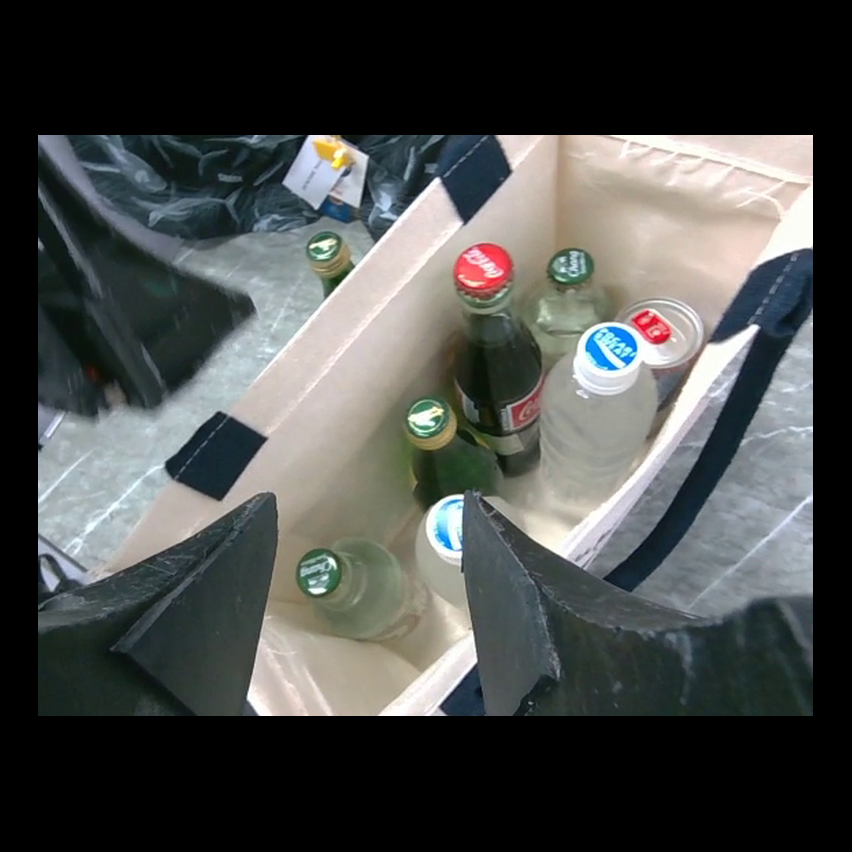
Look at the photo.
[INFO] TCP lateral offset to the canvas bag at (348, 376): 0.015 meters to the left
